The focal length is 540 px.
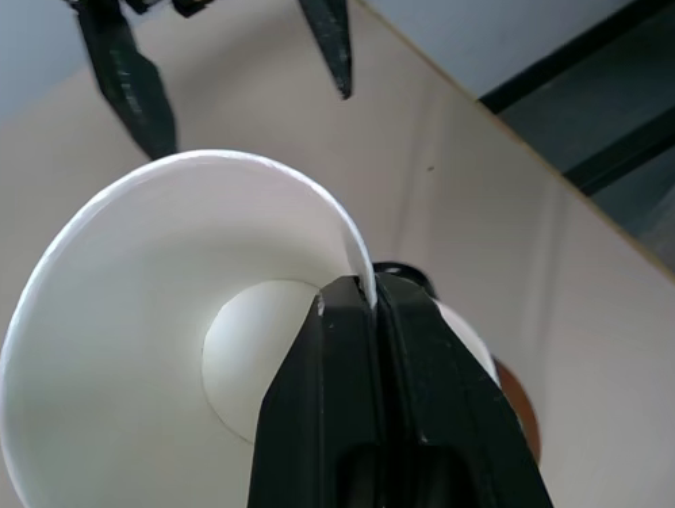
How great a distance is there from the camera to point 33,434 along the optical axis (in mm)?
85

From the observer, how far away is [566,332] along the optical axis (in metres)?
0.289

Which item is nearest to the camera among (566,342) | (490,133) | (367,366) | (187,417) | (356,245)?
(367,366)

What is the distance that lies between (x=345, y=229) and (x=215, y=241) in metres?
0.047

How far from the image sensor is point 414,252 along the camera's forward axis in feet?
1.104

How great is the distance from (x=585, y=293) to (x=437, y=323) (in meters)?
0.250

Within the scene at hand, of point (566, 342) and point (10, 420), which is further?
point (566, 342)

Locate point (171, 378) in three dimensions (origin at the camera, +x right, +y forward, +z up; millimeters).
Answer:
(-44, 138, -33)

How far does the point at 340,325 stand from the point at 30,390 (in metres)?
0.056

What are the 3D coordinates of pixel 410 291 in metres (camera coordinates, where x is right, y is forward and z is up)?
(0.011, 0.083, -0.006)

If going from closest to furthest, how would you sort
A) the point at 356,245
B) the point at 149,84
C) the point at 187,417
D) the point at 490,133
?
the point at 356,245 < the point at 187,417 < the point at 149,84 < the point at 490,133

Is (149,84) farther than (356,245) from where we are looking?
Yes

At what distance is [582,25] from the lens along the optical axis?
3.400 feet

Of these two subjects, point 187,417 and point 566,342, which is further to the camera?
point 566,342

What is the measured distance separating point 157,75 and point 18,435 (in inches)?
5.86

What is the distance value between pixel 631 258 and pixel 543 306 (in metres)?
0.053

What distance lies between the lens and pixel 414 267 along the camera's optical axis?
0.327 meters

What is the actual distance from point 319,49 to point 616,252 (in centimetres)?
21.6

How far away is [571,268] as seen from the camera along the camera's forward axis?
302mm

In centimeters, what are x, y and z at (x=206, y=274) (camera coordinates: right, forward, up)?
(-3.4, 13.6, -0.5)

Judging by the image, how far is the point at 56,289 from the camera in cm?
9.1

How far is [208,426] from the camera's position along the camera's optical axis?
14.4 cm

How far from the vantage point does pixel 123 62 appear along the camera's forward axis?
17.2 cm
